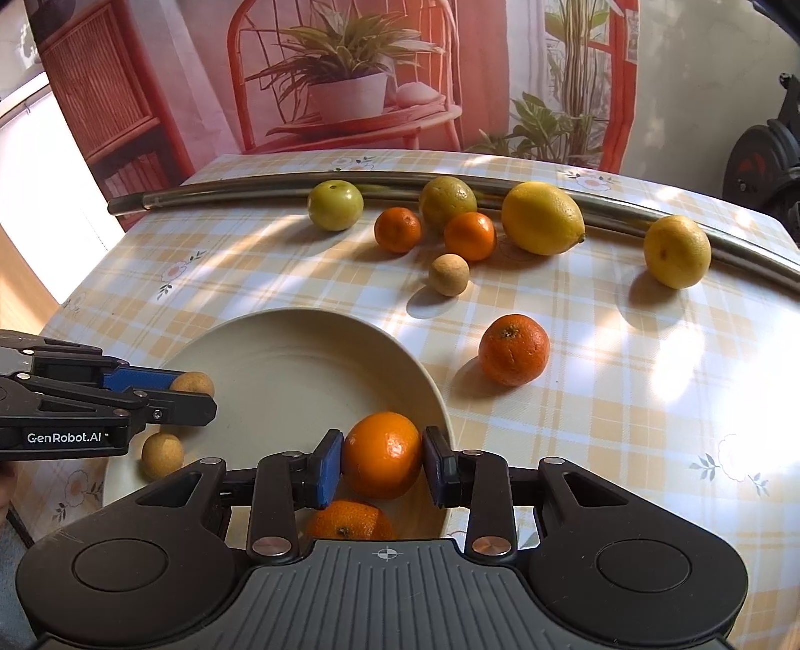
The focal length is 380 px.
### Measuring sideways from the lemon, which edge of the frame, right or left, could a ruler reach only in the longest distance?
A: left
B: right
A

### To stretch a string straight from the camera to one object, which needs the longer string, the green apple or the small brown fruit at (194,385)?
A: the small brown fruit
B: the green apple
B

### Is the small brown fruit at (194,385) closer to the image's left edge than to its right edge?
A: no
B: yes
B

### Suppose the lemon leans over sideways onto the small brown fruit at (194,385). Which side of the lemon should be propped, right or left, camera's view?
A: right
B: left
B

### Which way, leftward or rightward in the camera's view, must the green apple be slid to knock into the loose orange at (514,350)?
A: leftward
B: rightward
B

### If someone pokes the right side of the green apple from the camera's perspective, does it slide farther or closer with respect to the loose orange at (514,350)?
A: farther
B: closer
A

